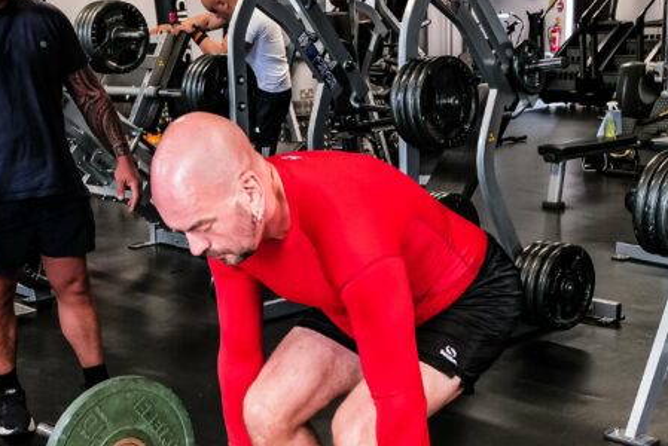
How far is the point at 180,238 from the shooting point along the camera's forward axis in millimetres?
5787

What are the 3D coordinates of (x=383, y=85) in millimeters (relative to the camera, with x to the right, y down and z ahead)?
(410, -1144, 8765)

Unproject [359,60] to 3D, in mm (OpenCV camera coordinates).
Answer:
(173, -1114, 7214)

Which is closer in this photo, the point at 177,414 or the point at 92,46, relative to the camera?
the point at 177,414

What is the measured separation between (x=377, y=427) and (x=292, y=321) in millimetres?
2719

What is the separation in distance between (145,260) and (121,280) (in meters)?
0.43

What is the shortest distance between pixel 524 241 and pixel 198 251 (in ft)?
13.7

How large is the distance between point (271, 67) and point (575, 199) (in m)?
2.53

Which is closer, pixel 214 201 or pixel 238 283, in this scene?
pixel 214 201

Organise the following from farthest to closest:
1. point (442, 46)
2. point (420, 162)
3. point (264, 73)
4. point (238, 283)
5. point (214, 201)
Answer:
point (442, 46) > point (264, 73) > point (420, 162) > point (238, 283) > point (214, 201)

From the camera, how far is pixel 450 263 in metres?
1.90

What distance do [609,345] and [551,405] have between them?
685 millimetres

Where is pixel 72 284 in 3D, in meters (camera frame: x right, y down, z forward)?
(-0.74, 0.18, 2.91)

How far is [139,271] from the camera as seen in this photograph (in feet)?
17.1

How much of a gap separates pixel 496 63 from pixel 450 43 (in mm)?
9909

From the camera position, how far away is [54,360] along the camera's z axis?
3.79 metres

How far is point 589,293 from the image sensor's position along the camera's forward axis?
370 cm

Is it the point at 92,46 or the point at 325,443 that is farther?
the point at 92,46

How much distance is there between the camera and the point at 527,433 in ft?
9.77

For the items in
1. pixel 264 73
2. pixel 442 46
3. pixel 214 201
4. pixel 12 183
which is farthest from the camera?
pixel 442 46

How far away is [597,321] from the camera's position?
4.03 meters

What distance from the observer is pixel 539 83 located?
4028 mm

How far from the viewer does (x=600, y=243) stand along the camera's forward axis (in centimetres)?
552
